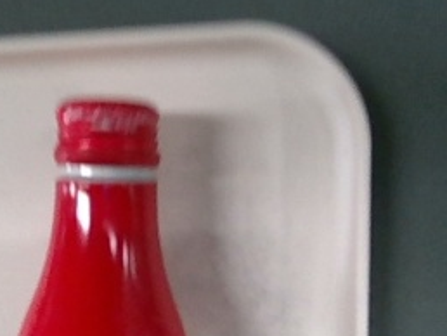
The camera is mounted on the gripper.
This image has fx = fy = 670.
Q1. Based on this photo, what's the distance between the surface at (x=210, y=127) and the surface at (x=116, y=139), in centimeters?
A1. Just about 4.5 cm.

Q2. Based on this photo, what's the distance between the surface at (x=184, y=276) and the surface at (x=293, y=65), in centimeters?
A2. Just about 7.3 cm.

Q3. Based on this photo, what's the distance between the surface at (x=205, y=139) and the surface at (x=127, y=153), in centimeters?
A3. Just about 4.1 cm.

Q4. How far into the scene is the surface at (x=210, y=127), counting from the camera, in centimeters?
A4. The surface at (x=210, y=127) sits about 21.2 cm away.

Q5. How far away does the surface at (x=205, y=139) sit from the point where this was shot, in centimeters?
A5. 21.1 cm from the camera.

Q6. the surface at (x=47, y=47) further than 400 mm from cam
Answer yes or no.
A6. no

